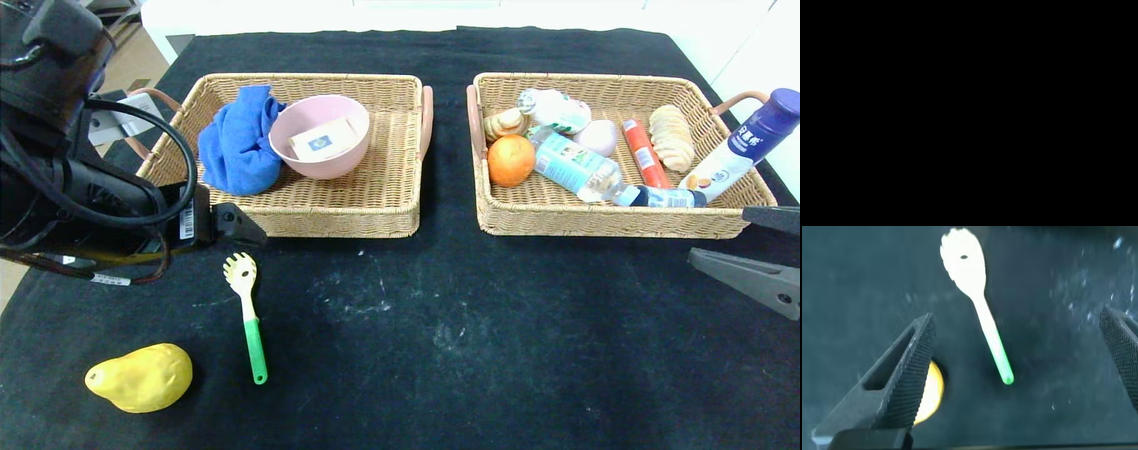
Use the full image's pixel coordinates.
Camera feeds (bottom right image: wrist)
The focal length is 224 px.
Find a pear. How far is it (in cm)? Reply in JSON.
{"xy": [929, 395], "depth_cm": 22.3}
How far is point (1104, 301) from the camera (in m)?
0.253
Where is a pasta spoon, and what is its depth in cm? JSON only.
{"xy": [978, 312], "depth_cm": 23.7}
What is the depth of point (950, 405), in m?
0.279
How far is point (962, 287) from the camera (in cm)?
22.3
